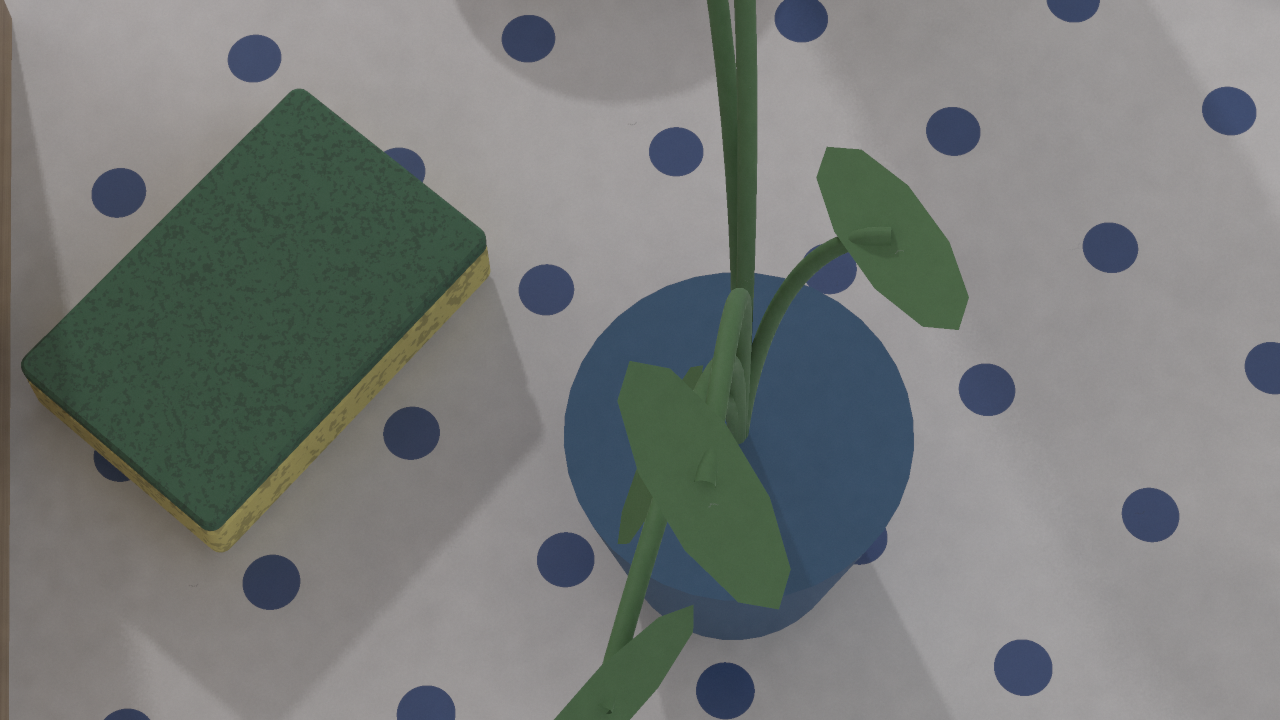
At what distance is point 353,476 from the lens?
0.786 m

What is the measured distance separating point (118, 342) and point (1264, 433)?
1.009 ft

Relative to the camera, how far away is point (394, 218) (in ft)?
2.581

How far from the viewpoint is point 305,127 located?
0.797m

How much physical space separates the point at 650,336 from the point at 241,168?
0.463 ft

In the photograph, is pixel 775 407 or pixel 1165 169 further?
pixel 1165 169

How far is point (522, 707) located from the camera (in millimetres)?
762

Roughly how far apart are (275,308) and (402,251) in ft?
0.122

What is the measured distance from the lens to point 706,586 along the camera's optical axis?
694 mm

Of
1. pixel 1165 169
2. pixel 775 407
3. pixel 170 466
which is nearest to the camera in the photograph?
pixel 775 407

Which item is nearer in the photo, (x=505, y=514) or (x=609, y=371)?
(x=609, y=371)

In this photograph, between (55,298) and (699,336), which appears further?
(55,298)

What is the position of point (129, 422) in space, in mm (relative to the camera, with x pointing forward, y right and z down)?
(766, -134, 16)

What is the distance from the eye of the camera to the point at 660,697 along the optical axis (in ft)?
2.502

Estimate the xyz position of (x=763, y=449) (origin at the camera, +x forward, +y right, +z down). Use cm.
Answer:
(70.7, 3.0, 2.2)

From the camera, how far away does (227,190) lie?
79.0 cm

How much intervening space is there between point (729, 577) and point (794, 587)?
187 millimetres

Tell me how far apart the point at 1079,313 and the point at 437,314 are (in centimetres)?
17.5

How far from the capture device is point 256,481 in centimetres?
76.0

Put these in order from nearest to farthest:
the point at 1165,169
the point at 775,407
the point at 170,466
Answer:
the point at 775,407, the point at 170,466, the point at 1165,169

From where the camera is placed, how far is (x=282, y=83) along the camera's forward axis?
32.68 inches

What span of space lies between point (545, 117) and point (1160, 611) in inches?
8.62

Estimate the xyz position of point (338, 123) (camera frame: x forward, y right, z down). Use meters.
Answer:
(0.797, -0.082, -0.064)
